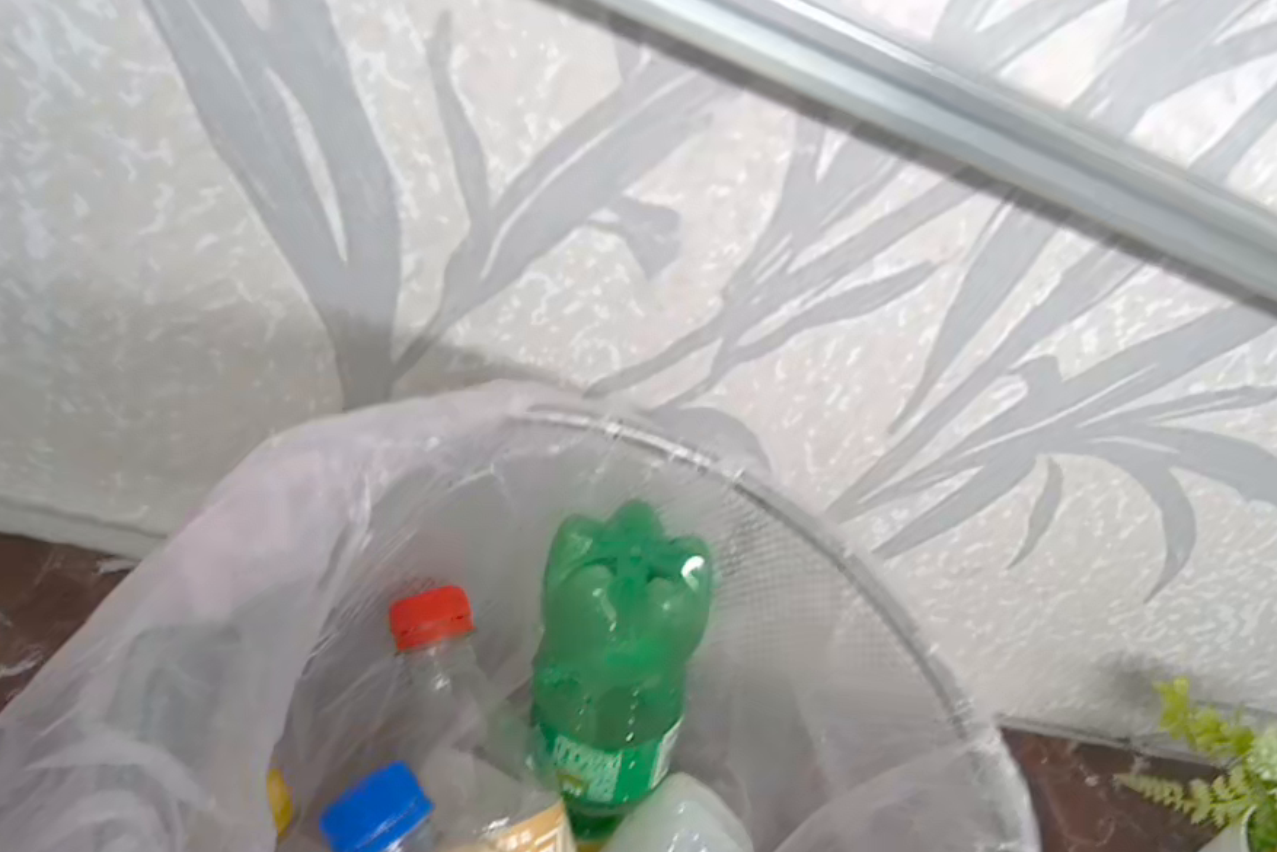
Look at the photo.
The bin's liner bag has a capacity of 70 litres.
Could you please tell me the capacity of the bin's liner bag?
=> 70 litres
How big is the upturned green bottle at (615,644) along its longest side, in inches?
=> 5.1 inches
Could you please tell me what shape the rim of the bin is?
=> The rim of the bin is round.
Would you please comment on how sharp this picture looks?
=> The picture looks rather soft and slightly blurry, with fine details smeared.
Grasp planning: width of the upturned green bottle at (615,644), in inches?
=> 2.2 inches
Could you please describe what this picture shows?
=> A lined mesh bin holding several plastic bottles stands by a wall with a grey leaf pattern, with a green plant at the lower right.
